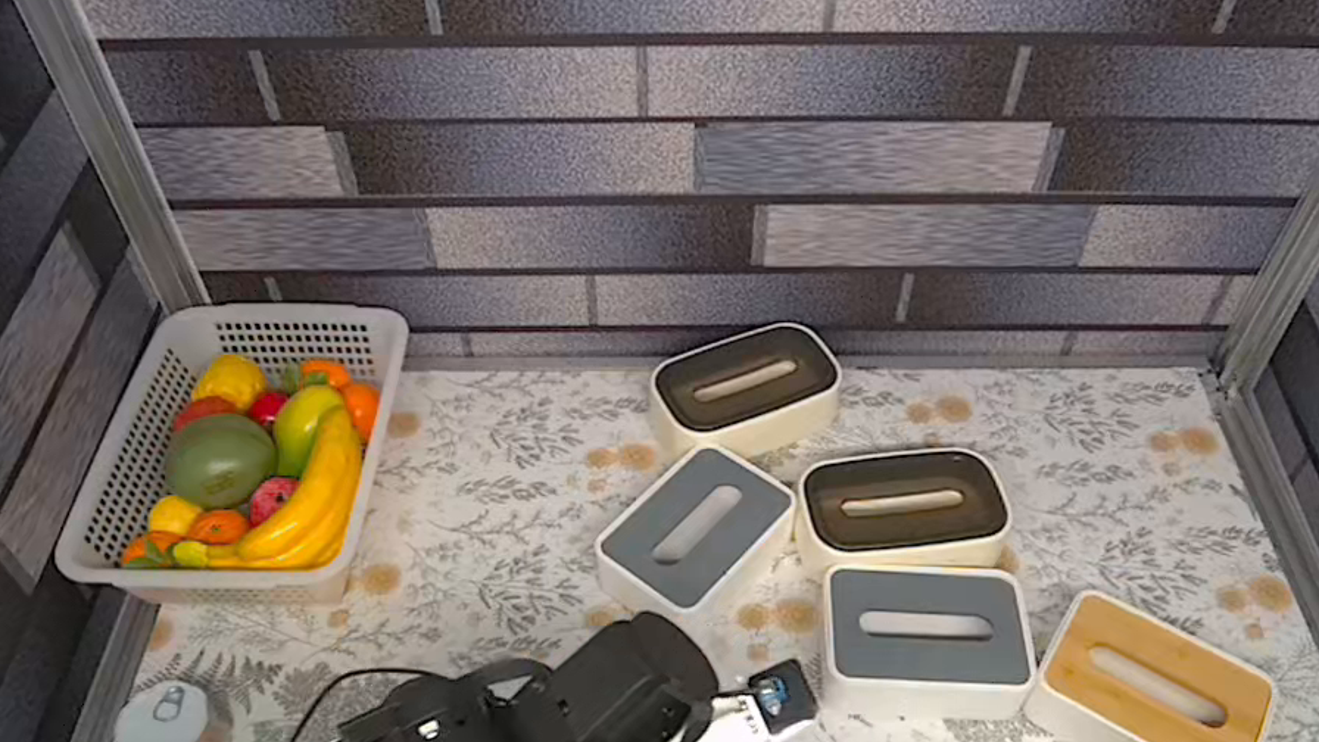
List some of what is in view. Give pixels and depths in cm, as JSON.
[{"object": "green toy mango", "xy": [220, 460], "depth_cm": 103.0}, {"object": "yellow toy banana bunch", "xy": [305, 533], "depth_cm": 97.9}, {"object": "white plastic fruit basket", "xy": [234, 457], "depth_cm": 104.1}, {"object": "orange toy fruit", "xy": [359, 399], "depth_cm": 111.7}, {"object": "yellow-green toy pear", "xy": [301, 411], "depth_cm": 107.7}]
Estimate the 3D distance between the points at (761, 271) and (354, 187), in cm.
44.2
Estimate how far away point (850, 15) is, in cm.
96.4
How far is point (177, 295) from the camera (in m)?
1.165
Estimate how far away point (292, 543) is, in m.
0.978
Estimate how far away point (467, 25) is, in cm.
96.4
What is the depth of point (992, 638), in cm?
95.9
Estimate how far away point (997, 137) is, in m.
1.061
